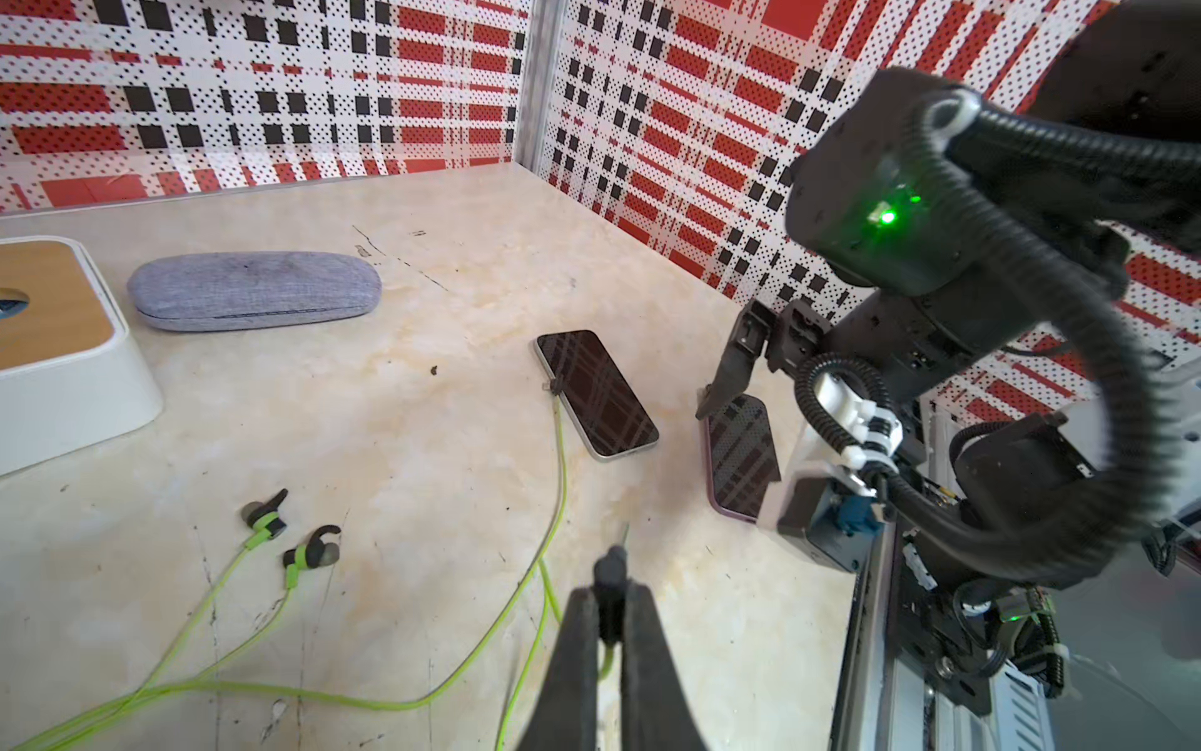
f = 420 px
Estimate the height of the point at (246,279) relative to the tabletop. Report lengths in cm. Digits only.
4.0
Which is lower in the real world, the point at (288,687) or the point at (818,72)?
point at (288,687)
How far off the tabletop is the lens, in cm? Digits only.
27.7
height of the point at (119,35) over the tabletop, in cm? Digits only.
11.5
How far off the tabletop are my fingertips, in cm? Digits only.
18.0
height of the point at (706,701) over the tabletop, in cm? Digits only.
0.0
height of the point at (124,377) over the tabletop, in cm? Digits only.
4.0
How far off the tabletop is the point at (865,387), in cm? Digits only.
16.7
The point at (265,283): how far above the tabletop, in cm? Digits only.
3.7
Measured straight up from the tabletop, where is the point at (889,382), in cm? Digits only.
17.1
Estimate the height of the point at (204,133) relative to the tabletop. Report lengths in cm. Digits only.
3.3
